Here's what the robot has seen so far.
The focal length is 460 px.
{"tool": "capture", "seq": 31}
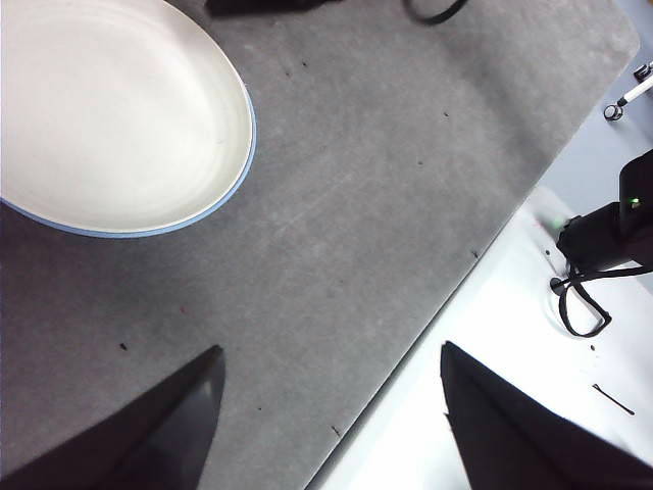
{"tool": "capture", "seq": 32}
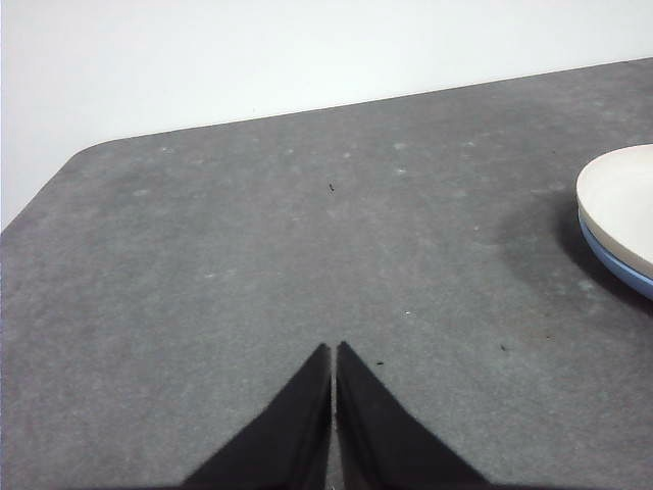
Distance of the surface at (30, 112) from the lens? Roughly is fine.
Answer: 652 mm.
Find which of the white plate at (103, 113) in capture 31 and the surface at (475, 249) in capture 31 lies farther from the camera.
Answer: The surface at (475, 249) in capture 31.
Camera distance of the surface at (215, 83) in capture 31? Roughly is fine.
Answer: 387 mm.
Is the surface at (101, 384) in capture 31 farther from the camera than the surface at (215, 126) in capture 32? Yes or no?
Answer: No.
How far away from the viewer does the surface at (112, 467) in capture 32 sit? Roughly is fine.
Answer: 237 mm.
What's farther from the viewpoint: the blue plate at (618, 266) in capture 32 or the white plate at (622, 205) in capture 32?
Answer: The white plate.
